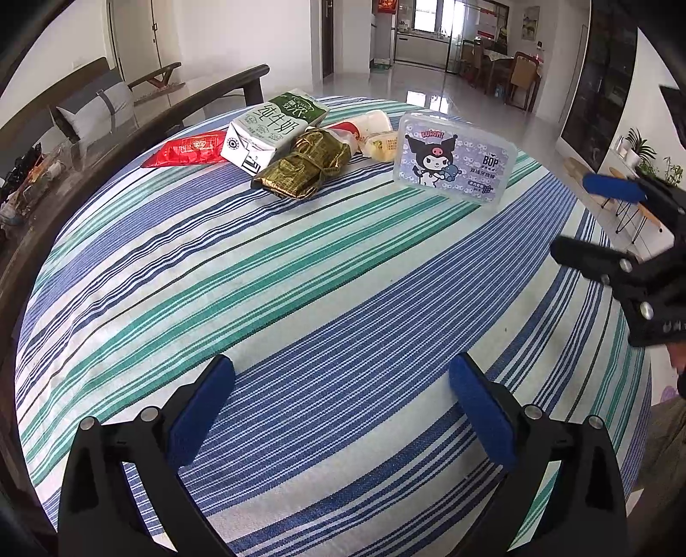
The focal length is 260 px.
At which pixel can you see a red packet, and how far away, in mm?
(189, 150), 199 mm

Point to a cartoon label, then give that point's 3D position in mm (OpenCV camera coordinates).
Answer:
(455, 159), at (79, -91, 158)

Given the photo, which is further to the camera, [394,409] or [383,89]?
[383,89]

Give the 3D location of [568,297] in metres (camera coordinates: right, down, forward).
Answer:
(0.159, 0.007, 0.134)

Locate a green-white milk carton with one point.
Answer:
(275, 129)

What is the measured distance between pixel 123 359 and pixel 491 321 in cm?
20.8

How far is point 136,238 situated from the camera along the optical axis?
0.164 m

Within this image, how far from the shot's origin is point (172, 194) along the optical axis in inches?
7.75

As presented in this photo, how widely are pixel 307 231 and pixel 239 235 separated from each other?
4.6cm

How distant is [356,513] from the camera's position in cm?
7.5

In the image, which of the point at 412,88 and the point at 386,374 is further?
the point at 412,88

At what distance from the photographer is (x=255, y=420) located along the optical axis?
0.097m

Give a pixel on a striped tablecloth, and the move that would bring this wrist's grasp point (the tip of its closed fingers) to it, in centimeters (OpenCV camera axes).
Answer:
[300, 279], offset (-2.2, -3.9, 1.0)

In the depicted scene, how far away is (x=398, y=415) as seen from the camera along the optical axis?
0.100m

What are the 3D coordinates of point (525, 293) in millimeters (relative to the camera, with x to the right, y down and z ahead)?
(114, 3, 136)

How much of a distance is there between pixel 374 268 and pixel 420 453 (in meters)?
0.097

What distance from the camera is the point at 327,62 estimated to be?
92.84 inches

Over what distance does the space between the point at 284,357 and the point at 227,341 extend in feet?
0.101

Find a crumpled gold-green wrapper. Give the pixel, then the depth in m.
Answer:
(302, 165), 0.170 m

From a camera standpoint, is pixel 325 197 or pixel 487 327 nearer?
pixel 487 327

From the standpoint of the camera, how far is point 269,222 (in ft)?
0.552

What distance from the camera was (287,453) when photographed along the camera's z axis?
0.294 feet
